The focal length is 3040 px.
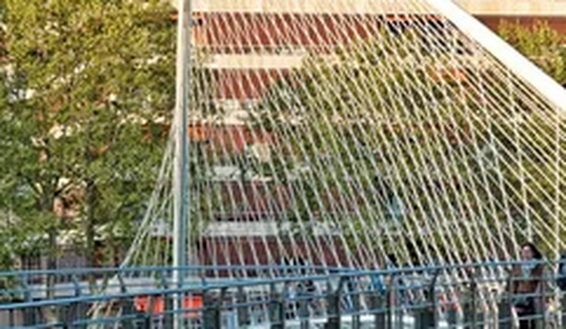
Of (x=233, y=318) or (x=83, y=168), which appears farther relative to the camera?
(x=83, y=168)

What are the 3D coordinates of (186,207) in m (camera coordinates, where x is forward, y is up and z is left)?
(45.01, -0.64, 1.43)

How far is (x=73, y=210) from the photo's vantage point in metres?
78.5

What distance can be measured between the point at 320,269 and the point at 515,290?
4.45 metres

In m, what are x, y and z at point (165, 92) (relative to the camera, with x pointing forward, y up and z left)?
(73.98, 1.75, 2.86)

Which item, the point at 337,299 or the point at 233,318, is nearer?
the point at 337,299

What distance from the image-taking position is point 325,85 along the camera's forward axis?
4769 cm

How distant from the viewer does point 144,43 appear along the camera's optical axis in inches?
2923

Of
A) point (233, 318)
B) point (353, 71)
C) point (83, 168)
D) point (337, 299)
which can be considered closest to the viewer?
point (337, 299)

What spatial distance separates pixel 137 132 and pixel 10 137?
3.44 meters

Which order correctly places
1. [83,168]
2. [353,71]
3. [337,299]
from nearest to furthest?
1. [337,299]
2. [353,71]
3. [83,168]

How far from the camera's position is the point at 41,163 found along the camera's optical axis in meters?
72.2

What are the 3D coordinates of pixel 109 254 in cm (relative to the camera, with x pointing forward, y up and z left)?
(7379, -220, 423)

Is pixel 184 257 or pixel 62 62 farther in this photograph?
pixel 62 62

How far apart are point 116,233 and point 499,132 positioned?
9.47 m

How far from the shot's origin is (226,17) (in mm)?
49802

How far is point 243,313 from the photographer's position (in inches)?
984

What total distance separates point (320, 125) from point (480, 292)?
27.2 metres

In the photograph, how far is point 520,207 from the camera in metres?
54.5

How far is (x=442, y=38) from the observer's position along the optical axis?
40.8 metres

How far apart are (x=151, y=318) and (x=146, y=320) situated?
3 centimetres

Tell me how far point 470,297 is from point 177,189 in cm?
2207

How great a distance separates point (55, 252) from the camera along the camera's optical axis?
7058 cm
